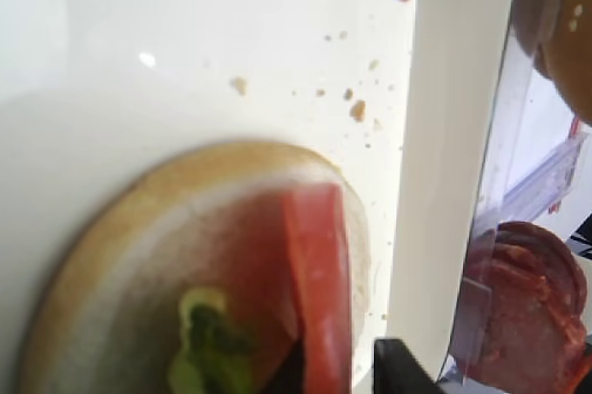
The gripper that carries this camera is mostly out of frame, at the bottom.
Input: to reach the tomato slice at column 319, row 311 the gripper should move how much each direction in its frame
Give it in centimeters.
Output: Head 0.6 centimeters to the left, 2.5 centimeters up and 1.6 centimeters back.
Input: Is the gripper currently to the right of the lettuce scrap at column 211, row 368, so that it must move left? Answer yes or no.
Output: Yes.
